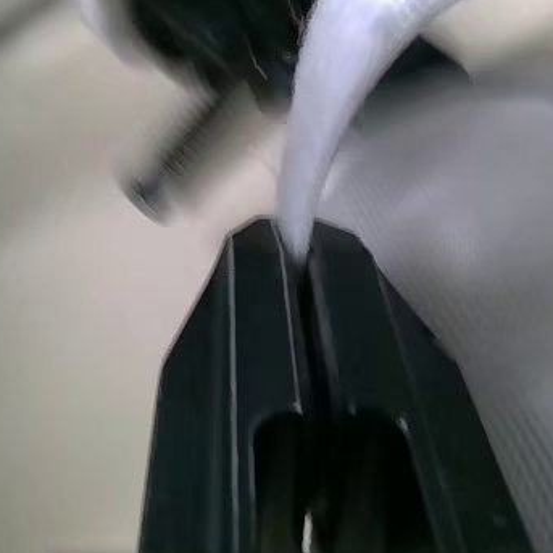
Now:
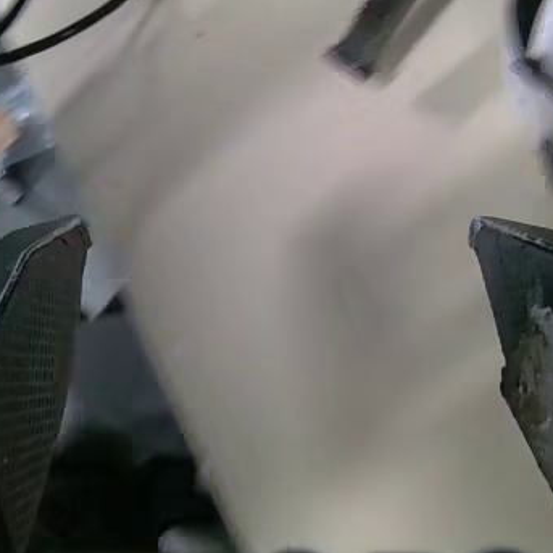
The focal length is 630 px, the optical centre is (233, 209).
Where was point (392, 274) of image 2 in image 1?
[142, 424]
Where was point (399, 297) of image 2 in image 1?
[143, 451]
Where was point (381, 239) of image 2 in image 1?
[140, 383]
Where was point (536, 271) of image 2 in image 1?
on the gripper
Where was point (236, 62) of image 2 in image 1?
[47, 147]
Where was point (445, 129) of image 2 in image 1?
hidden
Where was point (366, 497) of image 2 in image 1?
out of view
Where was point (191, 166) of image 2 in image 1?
out of view
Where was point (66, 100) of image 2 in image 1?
out of view
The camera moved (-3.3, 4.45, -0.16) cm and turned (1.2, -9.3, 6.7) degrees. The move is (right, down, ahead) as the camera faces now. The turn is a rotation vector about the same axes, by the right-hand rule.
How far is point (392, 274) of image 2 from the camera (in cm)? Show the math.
Match in image 1: (142, 424)
Lens distortion: small
Without the rotation = (142, 424) rotated by (-1.2, 9.3, -6.7) degrees = (271, 440)
Disparity in y = 440 - 274 = 166 px
Pixels from centre = 440 - 209 = 231 px
Depth = (focal length · move down - pixels from centre · move ahead) / disparity = (630 · 4.45 - 231 · (-0.16)) / 166 = (2803.5 - (-36.96)) / 166 = 2840.46 / 166 = 17.1 cm
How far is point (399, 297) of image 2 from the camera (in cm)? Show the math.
Match in image 1: (143, 451)
Lens distortion: small
Without the rotation = (143, 451) rotated by (-1.2, 9.3, -6.7) degrees = (275, 468)
Disparity in y = 468 - 297 = 171 px
Pixels from centre = 468 - 209 = 259 px
Depth = (focal length · move down - pixels from centre · move ahead) / disparity = (630 · 4.45 - 259 · (-0.16)) / 171 = (2803.5 - (-41.44)) / 171 = 2844.94 / 171 = 16.6 cm
